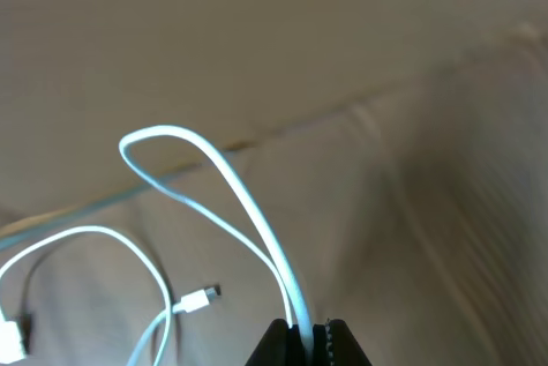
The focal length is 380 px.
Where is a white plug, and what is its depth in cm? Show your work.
Position in the image: (5, 334)
Opposite edges: (1, 322), (14, 361)
Span in pixels = sqrt((14 - 1)^2 + (361 - 322)^2) = 41 px
Real span ≈ 2.8 cm
Distance = focal length * real span / span in pixels = 380 * 2.8 / 41 = 26.0 cm
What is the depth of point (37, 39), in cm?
21.5
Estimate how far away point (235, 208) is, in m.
0.290
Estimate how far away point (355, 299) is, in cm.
27.9
